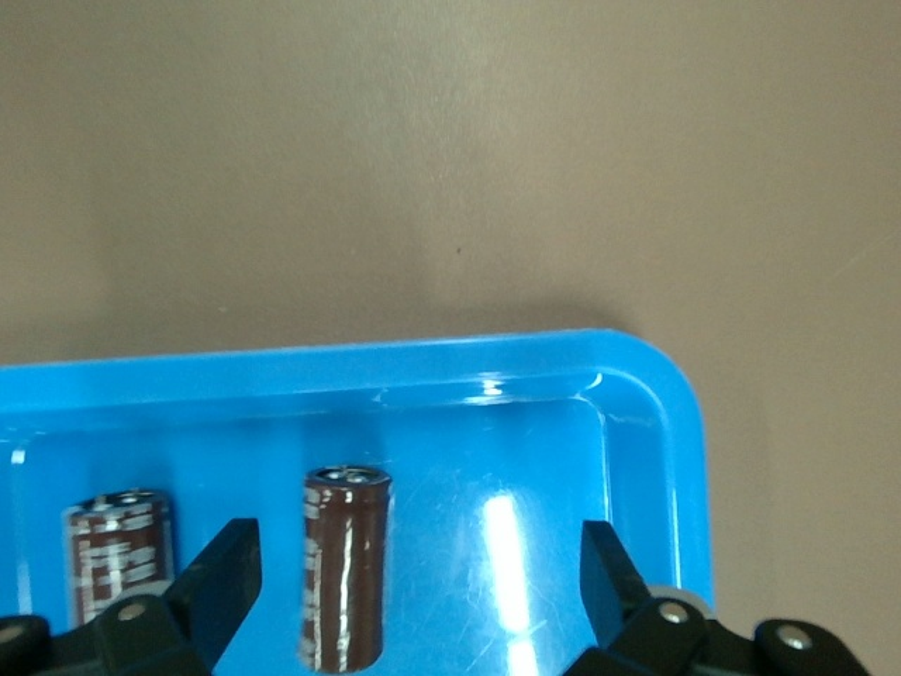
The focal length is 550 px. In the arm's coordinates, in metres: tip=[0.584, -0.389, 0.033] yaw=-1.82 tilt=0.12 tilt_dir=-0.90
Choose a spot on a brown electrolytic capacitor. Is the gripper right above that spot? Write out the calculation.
Brown electrolytic capacitor: pixel (347, 562)
Going straight down, the gripper lands at: (419, 511)
Error right in the image ~ -0.023 m
Error up in the image ~ -0.007 m
Image right, in the arm's axes = (cos(yaw), sin(yaw)) = (cos(-1.82), sin(-1.82)) = (-0.247, -0.969)
Image up, in the arm's axes = (-sin(yaw), cos(yaw)) = (0.969, -0.247)
Move = error right * image right + error up * image up = -0.023 * (-0.247, -0.969) + (-0.007) * (0.969, -0.247) = (-0.001, 0.024) m
New position = tip + move = (0.584, -0.389) + (-0.001, 0.024) = (0.583, -0.365) m
Length of the move = sqrt((-0.001)**2 + 0.024**2) = 0.024 m
Lined up (within 0.02 m)? 0.024 >= 0.02, so no
